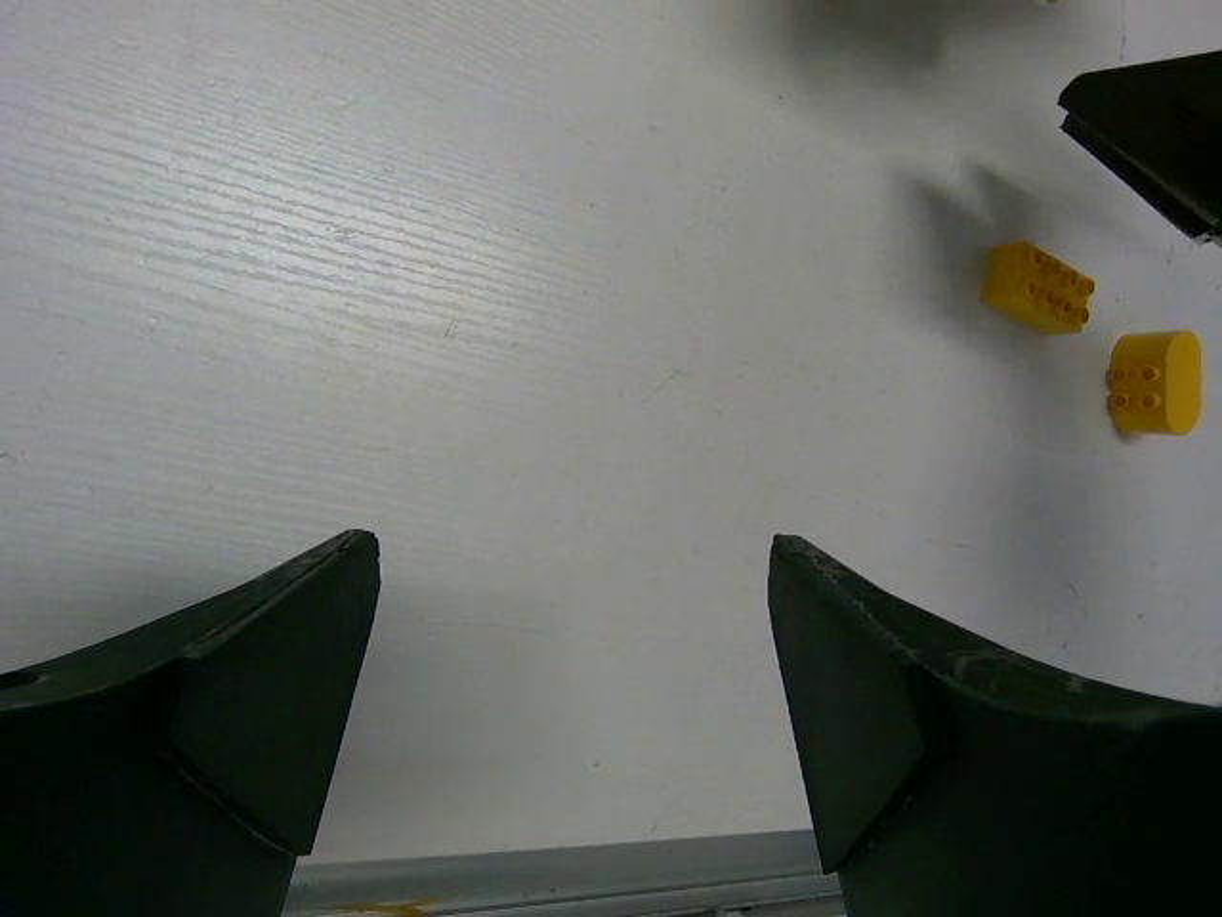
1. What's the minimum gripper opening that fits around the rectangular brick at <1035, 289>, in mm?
~36 mm
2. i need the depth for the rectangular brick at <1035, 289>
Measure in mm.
~396 mm
